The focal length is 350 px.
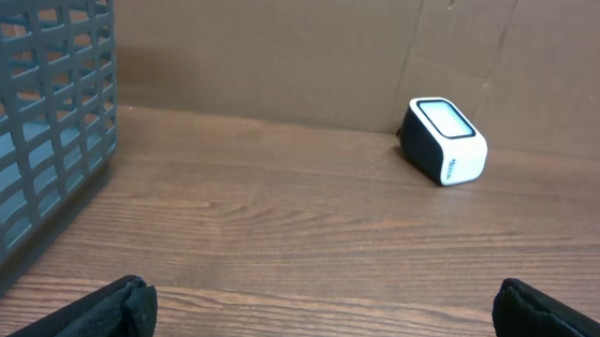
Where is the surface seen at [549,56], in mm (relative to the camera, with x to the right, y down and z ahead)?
(409, -184, 551)

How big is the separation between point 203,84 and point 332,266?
1.359ft

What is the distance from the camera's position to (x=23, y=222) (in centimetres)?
26.6

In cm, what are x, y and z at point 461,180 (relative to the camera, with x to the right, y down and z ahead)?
(23.4, 1.8, 49.4)

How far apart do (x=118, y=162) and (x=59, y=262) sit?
0.565 feet

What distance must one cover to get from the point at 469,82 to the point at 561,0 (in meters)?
0.170

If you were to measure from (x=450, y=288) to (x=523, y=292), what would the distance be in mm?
273

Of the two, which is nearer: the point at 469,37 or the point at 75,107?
the point at 75,107

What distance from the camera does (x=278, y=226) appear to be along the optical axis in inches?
14.82

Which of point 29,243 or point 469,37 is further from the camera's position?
point 469,37

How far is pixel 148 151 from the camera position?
0.484 m

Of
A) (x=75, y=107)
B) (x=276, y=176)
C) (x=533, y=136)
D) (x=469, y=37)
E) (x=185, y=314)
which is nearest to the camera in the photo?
(x=185, y=314)

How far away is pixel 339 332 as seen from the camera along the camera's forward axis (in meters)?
0.273

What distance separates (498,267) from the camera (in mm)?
353

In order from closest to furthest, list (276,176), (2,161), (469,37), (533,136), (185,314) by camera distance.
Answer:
(2,161) < (185,314) < (276,176) < (469,37) < (533,136)

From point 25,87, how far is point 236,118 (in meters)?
0.385

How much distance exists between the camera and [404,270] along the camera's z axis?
337 millimetres

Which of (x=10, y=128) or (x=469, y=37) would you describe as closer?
(x=10, y=128)

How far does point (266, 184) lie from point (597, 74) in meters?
0.582

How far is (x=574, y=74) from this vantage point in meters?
0.563

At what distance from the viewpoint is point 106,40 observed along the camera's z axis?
1.104 feet

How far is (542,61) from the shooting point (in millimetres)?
556

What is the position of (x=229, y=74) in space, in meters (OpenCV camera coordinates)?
(-0.119, -0.159, 0.599)
